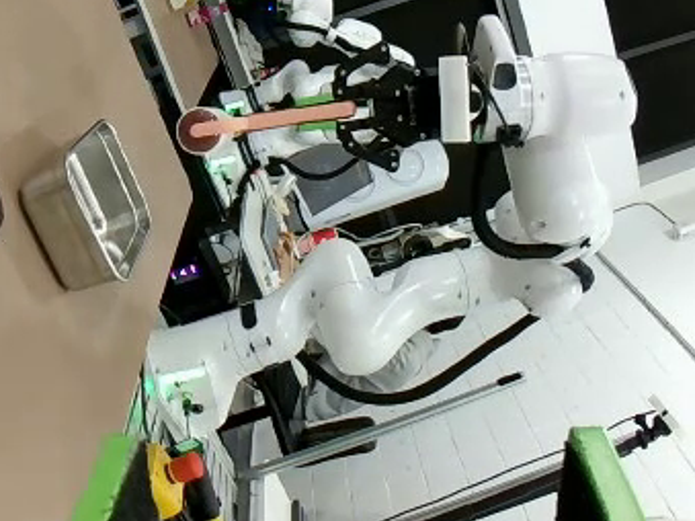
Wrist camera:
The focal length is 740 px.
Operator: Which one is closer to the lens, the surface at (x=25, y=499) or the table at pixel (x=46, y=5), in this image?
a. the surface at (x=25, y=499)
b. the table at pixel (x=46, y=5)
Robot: a.
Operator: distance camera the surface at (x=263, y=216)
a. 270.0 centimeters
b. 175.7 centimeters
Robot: a.
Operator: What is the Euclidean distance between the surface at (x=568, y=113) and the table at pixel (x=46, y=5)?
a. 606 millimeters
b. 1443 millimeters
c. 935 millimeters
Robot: a.
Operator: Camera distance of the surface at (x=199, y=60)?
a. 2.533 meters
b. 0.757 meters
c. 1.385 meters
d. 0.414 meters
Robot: a.
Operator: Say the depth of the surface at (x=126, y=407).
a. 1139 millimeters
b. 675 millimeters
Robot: b.
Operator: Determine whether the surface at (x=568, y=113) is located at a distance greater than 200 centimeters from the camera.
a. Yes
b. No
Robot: b.
